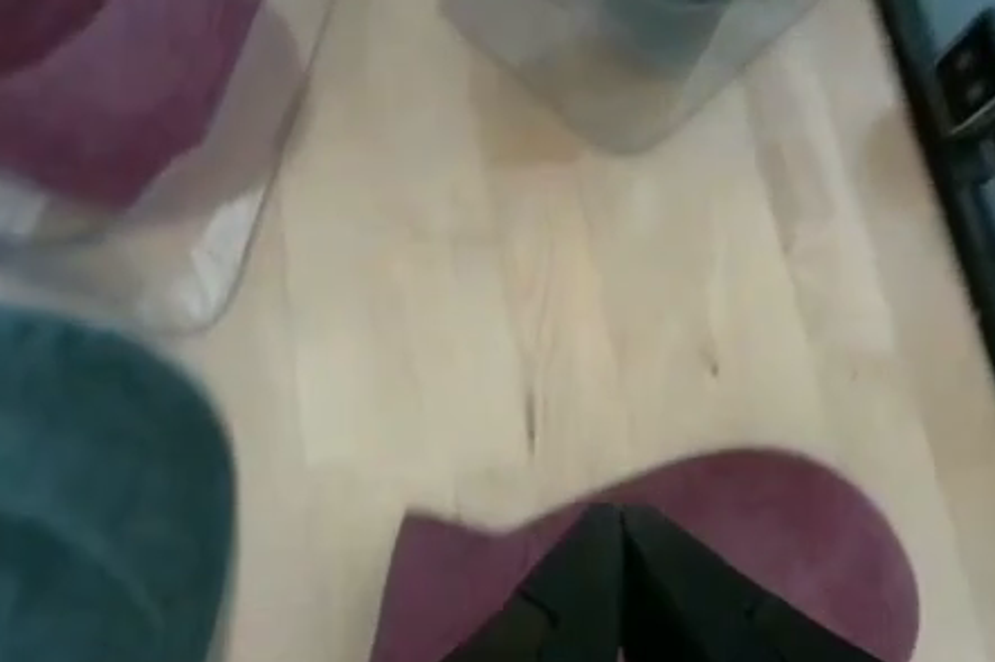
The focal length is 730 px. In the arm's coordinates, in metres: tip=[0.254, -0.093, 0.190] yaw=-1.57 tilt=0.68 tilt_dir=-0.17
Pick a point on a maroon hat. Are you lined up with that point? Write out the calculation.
Maroon hat: at (493, 559)
Going straight down, the gripper lands at: (507, 609)
Gap right in the image ≈ -0.007 m
Gap up in the image ≈ 0.019 m
Image right, in the arm's axes = (cos(yaw), sin(yaw)) = (cos(-1.57), sin(-1.57)) = (0.001, -1.000)
Image up, in the arm's axes = (-sin(yaw), cos(yaw)) = (1.000, 0.001)
Move = gap right * image right + gap up * image up = -0.007 * (0.001, -1.000) + 0.019 * (1.000, 0.001) = (0.019, 0.007) m
Goal = tip + move = (0.254, -0.093) + (0.019, 0.007) = (0.273, -0.086) m
Length of the move = sqrt(0.019^2 + 0.007^2) = 0.02025 m
Lined up (within 0.02 m)? 0.02025 >= 0.02, so no
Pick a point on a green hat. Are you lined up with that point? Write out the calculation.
Green hat: at (3, 517)
Going straight down, the gripper lands at: (507, 609)
Gap right in the image ≈ -0.171 m
Gap up in the image ≈ 0.024 m
Image right, in the arm's axes = (cos(yaw), sin(yaw)) = (cos(-1.57), sin(-1.57)) = (0.001, -1.000)
Image up, in the arm's axes = (-sin(yaw), cos(yaw)) = (1.000, 0.001)
Move = gap right * image right + gap up * image up = -0.171 * (0.001, -1.000) + 0.024 * (1.000, 0.001) = (0.024, 0.171) m
Goal = tip + move = (0.254, -0.093) + (0.024, 0.171) = (0.278, 0.078) m
Length of the move = sqrt(0.024^2 + 0.171^2) = 0.173 m
Lined up (within 0.02 m)? 0.173 >= 0.02, so no
